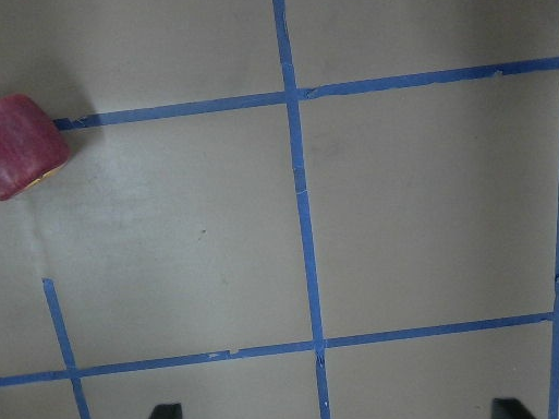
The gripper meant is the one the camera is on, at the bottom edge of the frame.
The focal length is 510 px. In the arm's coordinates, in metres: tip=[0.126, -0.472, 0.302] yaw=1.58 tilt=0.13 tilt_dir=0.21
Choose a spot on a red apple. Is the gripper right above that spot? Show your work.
Red apple: at (9, 145)
Going straight down, the gripper lands at: (302, 218)
Offset right in the image ≈ -0.223 m
Offset up in the image ≈ 0.075 m
Image right, in the arm's axes = (cos(yaw), sin(yaw)) = (cos(1.58), sin(1.58)) = (-0.009, 1.000)
Image up, in the arm's axes = (-sin(yaw), cos(yaw)) = (-1.000, -0.009)
Move = offset right · image right + offset up · image up = -0.223 · (-0.009, 1.000) + 0.075 · (-1.000, -0.009) = (-0.073, -0.224) m
Goal = tip + move = (0.126, -0.472) + (-0.073, -0.224) = (0.053, -0.696) m
Length of the move = √((-0.073)² + (-0.224)²) = 0.236 m
Lined up (within 0.02 m)? 0.236 ≥ 0.02, so no
